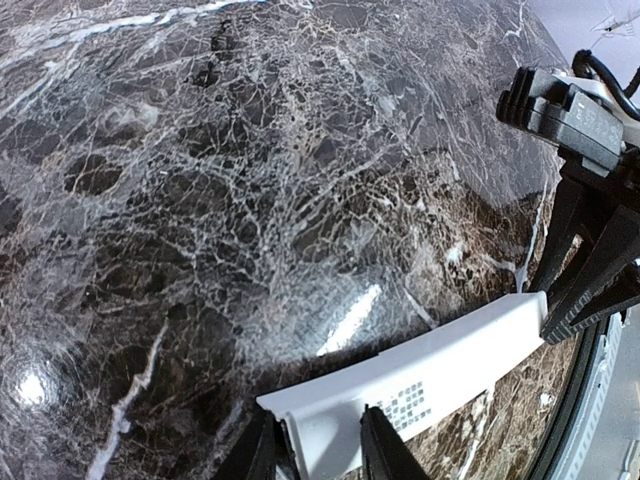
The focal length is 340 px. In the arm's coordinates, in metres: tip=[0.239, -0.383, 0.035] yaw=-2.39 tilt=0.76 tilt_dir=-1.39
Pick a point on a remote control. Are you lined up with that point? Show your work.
Remote control: at (450, 365)
Going straight down, the gripper lands at: (319, 423)
Offset right in the image ≈ 0.051 m
Offset up in the image ≈ 0.012 m
Image right, in the arm's axes = (cos(yaw), sin(yaw)) = (cos(-2.39), sin(-2.39)) = (-0.731, -0.683)
Image up, in the arm's axes = (-sin(yaw), cos(yaw)) = (0.683, -0.731)
Move = offset right × image right + offset up × image up = 0.051 × (-0.731, -0.683) + 0.012 × (0.683, -0.731) = (-0.029, -0.044) m
New position = tip + move = (0.239, -0.383) + (-0.029, -0.044) = (0.210, -0.427) m
Distance to move = √((-0.029)² + (-0.044)²) = 0.053 m
Lined up (within 0.02 m)? 0.053 ≥ 0.02, so no
